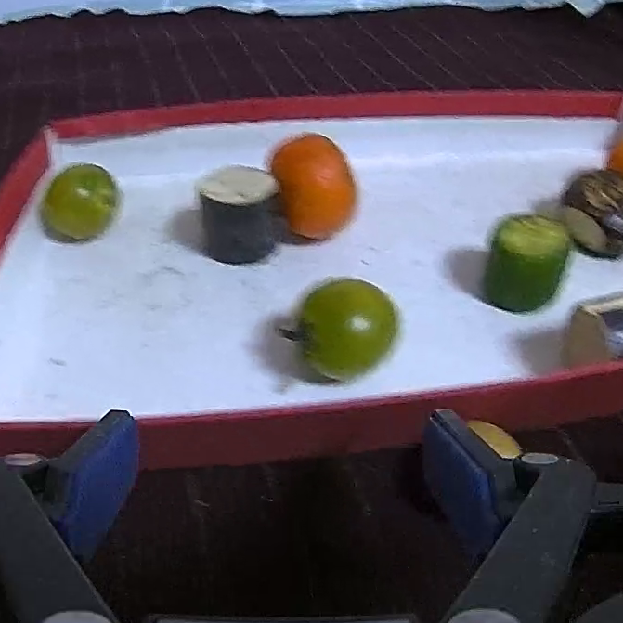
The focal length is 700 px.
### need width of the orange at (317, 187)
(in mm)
About 30 mm.

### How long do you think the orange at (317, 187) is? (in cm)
About 4.3 cm.

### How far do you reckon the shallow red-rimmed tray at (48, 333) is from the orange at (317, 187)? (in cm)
About 11.9 cm.

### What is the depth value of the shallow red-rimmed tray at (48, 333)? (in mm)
About 252 mm.

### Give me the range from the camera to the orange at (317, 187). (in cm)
About 27.5 cm.

